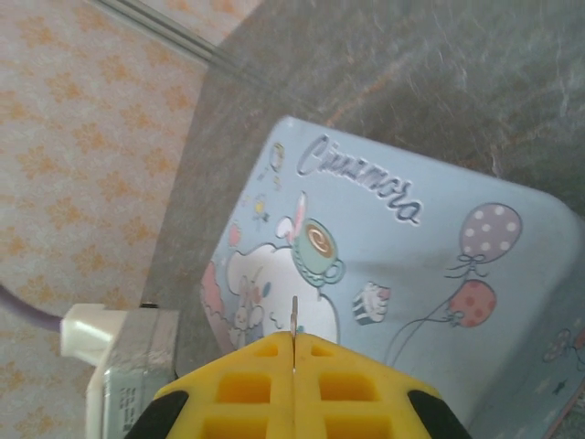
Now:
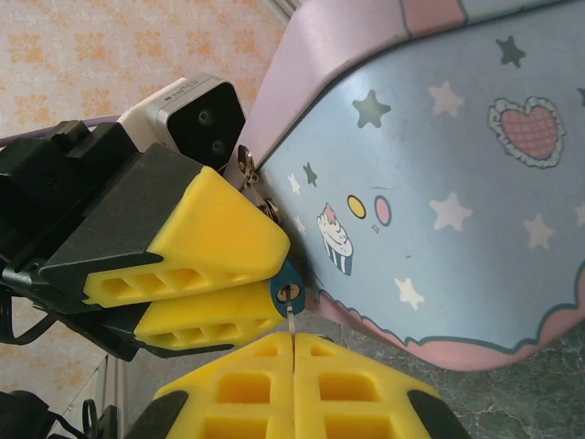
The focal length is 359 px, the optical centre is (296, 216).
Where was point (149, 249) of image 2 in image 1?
out of view
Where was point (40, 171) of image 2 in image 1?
out of view
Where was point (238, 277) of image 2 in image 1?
out of view
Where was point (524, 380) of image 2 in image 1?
hidden
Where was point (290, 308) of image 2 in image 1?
on the gripper
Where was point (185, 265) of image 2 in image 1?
out of view
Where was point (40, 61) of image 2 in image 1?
out of view
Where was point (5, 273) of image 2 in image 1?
out of view
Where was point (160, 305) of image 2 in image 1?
out of view
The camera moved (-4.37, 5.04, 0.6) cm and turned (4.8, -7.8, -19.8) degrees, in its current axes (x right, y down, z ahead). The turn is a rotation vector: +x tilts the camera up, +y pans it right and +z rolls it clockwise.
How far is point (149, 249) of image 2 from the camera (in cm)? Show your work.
In image 1: out of view, so can't triangulate
Depth by eye ≈ 9.7 cm
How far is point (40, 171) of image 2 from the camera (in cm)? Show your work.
In image 1: out of view, so can't triangulate
Depth by eye ≈ 11.9 cm
